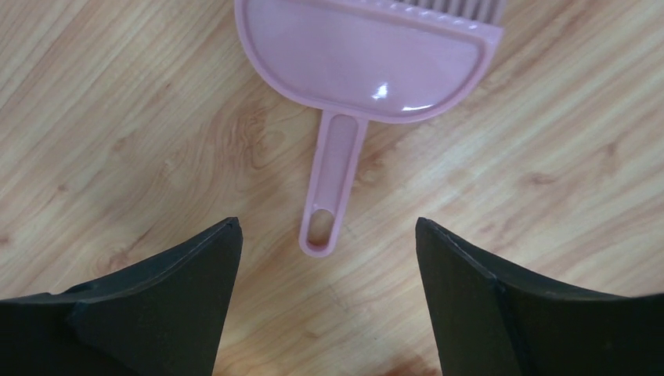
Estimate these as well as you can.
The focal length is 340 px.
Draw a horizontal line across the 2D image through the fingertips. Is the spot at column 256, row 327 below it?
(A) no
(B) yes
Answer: B
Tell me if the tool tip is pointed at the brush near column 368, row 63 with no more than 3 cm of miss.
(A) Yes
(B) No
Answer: B
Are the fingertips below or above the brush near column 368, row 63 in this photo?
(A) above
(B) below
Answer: B
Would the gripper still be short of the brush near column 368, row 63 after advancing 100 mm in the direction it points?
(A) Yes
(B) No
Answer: B
